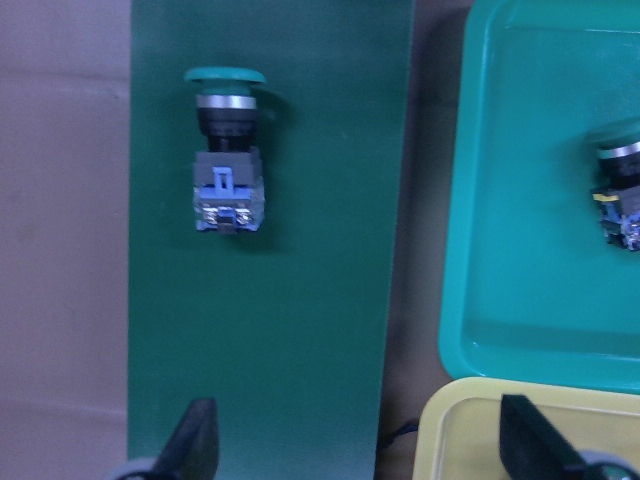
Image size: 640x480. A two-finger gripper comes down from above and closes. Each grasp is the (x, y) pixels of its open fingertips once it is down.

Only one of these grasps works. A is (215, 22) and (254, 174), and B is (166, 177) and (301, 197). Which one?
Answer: B

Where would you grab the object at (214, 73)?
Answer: [[183, 152], [282, 155]]

